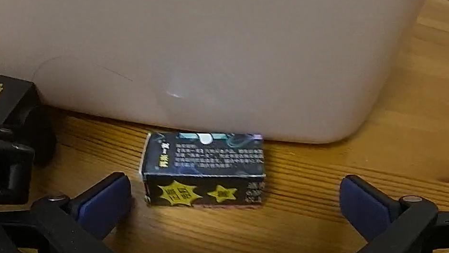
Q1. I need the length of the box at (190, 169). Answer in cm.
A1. approximately 5.0 cm

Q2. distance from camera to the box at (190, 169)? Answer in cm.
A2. approximately 13.9 cm

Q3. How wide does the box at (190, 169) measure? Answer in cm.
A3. approximately 3.2 cm

